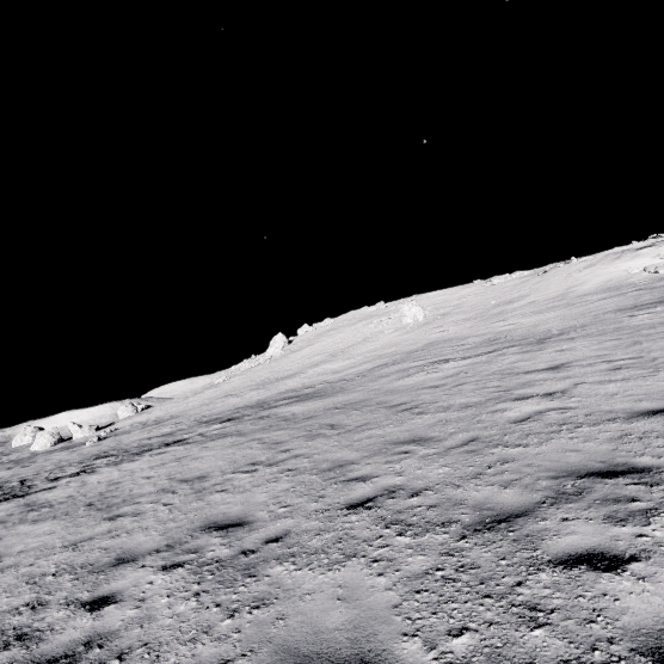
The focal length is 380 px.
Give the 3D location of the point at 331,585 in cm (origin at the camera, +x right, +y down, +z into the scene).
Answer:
(0, 272, 402)

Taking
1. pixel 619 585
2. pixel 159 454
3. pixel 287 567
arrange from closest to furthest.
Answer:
1. pixel 619 585
2. pixel 287 567
3. pixel 159 454

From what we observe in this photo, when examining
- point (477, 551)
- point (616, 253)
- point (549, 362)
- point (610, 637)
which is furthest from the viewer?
point (616, 253)

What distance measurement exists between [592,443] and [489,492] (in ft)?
6.85

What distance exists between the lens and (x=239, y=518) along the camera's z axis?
661 cm

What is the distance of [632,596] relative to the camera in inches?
112

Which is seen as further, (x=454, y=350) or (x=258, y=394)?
(x=258, y=394)

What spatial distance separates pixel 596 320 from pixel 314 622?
66.7 feet

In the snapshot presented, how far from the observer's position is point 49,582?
610 centimetres

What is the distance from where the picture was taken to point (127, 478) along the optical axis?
1261 centimetres

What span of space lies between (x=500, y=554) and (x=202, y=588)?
3.54 metres

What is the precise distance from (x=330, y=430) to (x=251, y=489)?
3853mm

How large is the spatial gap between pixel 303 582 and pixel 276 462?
553 cm

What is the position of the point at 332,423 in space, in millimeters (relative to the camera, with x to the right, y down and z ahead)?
(40, 3018, 12433)

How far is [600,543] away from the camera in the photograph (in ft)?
11.5

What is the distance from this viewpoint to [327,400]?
697 inches

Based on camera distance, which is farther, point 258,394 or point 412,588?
point 258,394

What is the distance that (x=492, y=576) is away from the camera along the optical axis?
3.49 metres

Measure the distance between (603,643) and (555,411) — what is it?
603cm

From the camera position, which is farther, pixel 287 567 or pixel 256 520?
pixel 256 520

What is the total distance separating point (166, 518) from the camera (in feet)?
25.0

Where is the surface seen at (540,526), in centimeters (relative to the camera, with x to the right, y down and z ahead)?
(230, 214, 406)

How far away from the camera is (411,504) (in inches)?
213
